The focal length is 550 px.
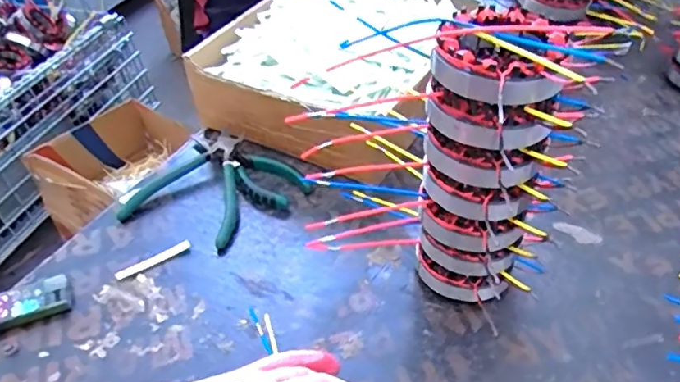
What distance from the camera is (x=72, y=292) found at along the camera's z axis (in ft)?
1.610

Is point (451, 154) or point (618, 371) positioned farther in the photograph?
point (618, 371)

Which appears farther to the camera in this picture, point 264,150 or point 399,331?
point 264,150

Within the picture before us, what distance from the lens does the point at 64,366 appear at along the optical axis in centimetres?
44.3

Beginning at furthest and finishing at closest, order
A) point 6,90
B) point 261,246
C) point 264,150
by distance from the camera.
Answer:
1. point 6,90
2. point 264,150
3. point 261,246

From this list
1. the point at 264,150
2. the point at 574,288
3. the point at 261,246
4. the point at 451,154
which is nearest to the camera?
the point at 451,154

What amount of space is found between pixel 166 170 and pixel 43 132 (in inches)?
30.78

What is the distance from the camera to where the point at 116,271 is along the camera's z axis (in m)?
0.510

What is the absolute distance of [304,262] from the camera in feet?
1.677

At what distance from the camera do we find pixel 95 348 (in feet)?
1.482

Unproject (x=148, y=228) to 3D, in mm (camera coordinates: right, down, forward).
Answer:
(-184, 36, 548)

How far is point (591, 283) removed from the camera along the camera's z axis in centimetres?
48.0

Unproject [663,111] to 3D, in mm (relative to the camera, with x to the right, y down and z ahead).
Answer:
(414, -103, 686)

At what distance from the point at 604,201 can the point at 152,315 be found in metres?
0.449

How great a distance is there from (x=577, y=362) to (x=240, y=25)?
1.650 feet

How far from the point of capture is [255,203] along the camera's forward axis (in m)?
0.566

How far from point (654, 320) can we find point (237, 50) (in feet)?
1.663

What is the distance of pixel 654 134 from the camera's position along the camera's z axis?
645 mm

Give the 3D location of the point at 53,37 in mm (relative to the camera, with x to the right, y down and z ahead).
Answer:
(-666, -359, 1352)

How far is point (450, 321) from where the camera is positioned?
1.508ft

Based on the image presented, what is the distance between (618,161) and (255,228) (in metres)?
0.405

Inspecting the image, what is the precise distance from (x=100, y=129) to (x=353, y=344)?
0.906 m

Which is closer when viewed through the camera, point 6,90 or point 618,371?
point 618,371
